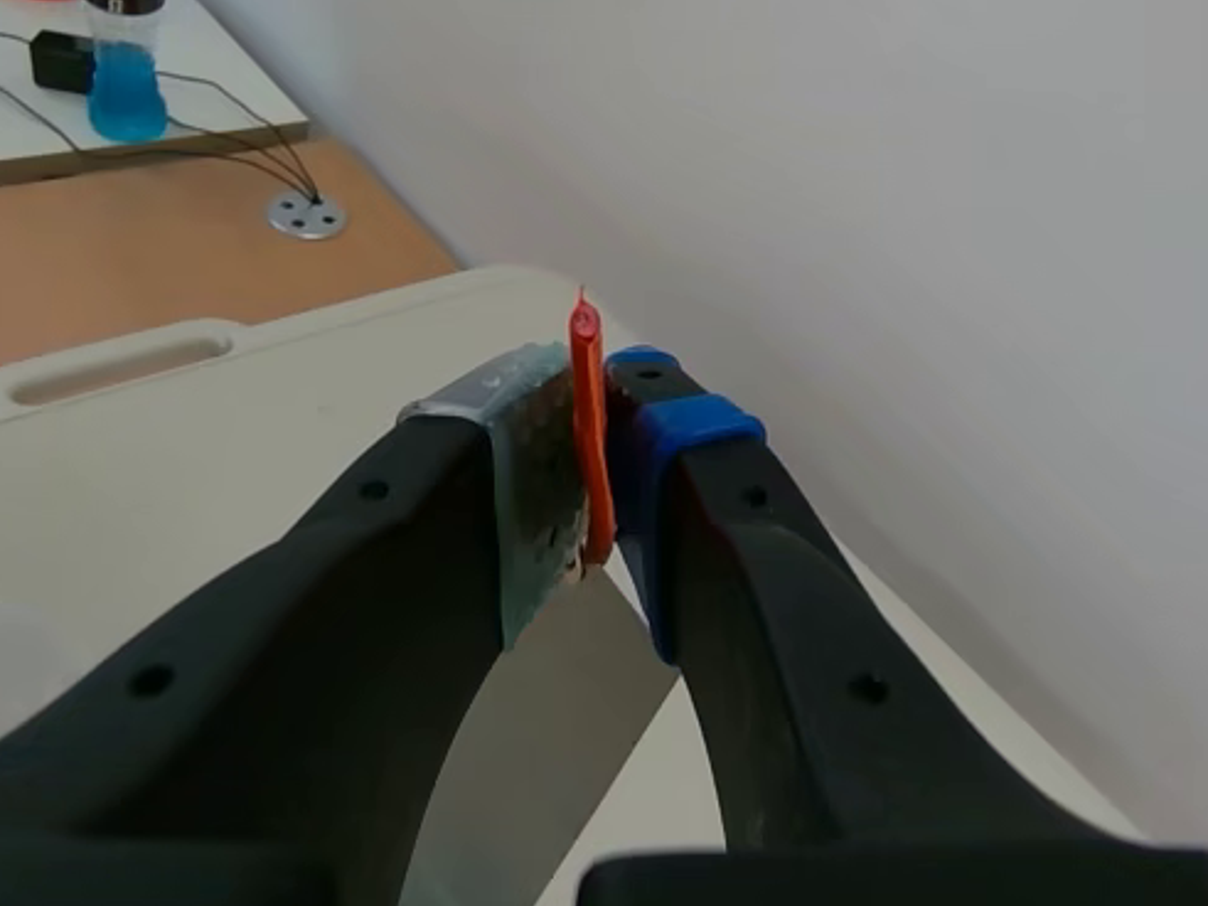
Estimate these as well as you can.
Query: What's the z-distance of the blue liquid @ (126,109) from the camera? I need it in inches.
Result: Looks like 36.1 inches.
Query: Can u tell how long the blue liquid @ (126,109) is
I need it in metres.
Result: That's around 0.090 metres.
